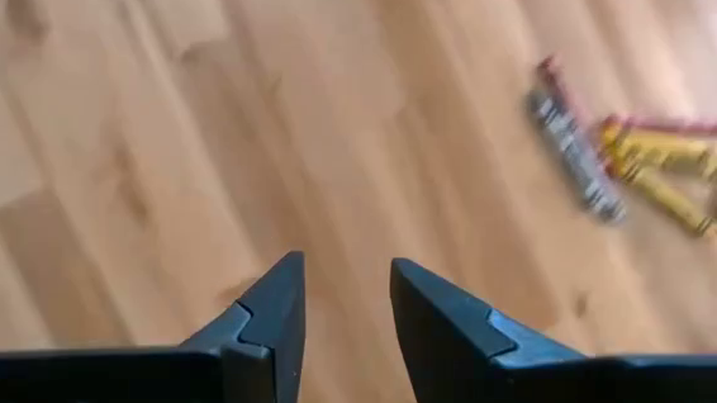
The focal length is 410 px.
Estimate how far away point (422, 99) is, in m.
0.263
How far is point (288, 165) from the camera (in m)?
0.256
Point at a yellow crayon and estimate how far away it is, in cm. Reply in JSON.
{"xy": [659, 150], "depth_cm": 26.8}
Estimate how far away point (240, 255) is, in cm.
25.4
